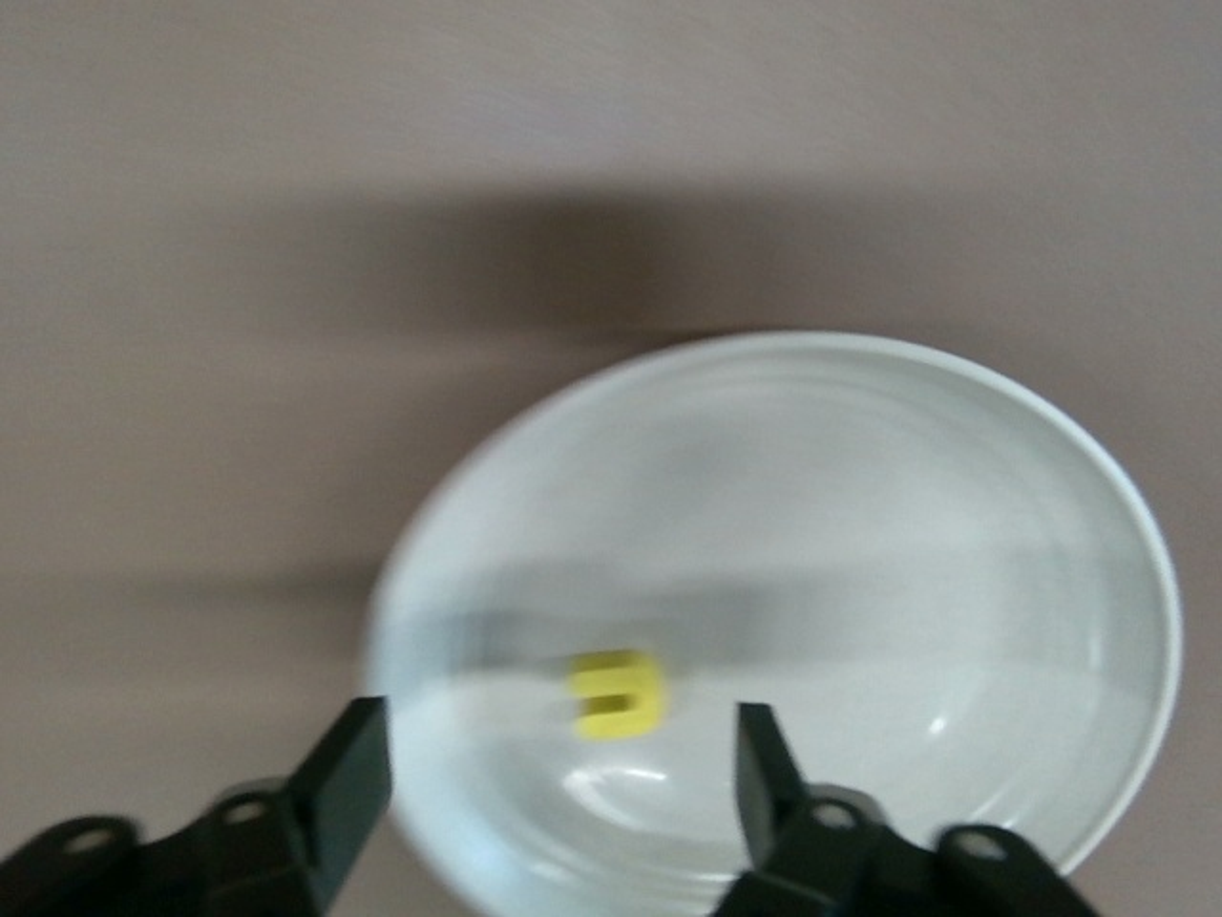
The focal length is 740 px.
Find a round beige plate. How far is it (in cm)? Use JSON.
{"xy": [993, 497], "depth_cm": 18.1}
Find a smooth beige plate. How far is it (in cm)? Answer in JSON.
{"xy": [917, 497], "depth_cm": 18.3}
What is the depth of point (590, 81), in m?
0.155
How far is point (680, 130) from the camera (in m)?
0.158
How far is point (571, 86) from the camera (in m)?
0.155
